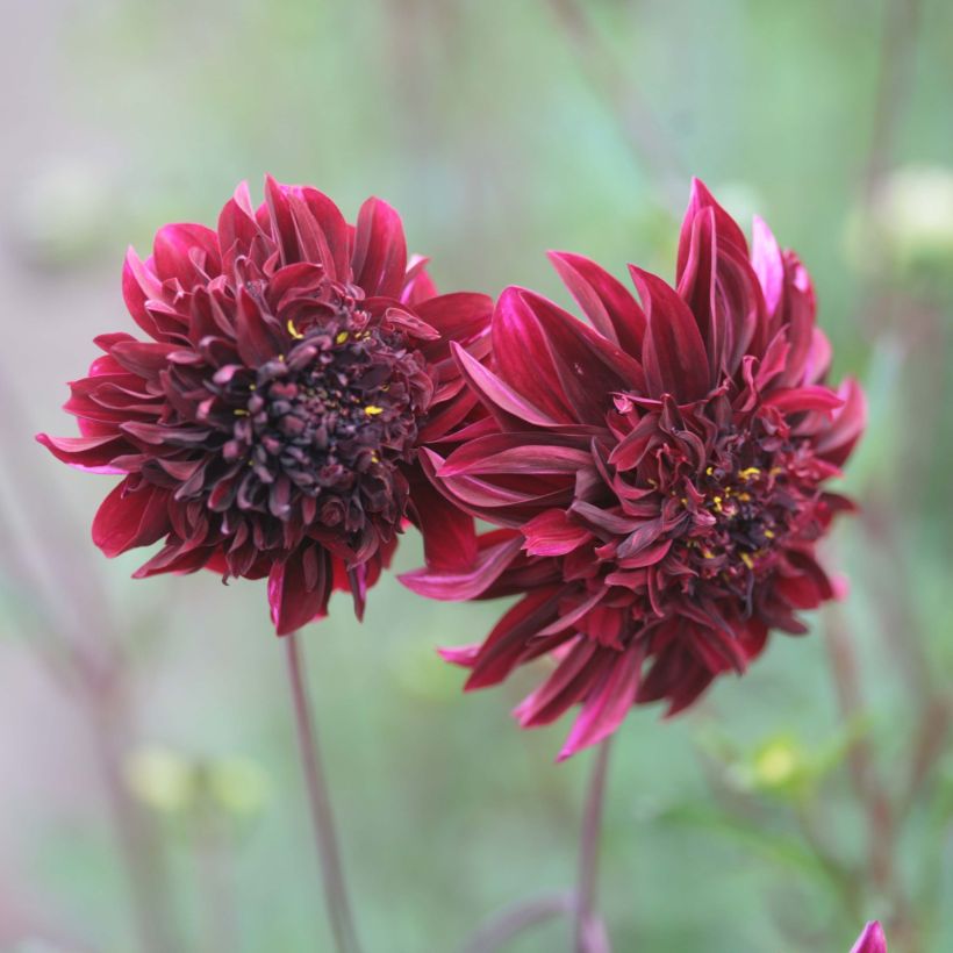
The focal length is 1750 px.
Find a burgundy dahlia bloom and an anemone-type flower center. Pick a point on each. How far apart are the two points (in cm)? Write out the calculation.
Burgundy dahlia bloom: pixel (651, 474), depth ≈ 25.6 cm
Anemone-type flower center: pixel (745, 511), depth ≈ 26.4 cm
Gap in the image plane ≈ 1.6 cm
Depth gap = 26.4 - 25.6 = 0.8 cm
Distance = √(gap in the image plane² + depth gap²) = √(1.6² + 0.8²) = 1.8 cm
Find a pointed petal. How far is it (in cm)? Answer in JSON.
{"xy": [671, 342], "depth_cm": 25.2}
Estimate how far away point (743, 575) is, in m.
0.267
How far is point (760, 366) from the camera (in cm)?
26.4
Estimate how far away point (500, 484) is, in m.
0.250
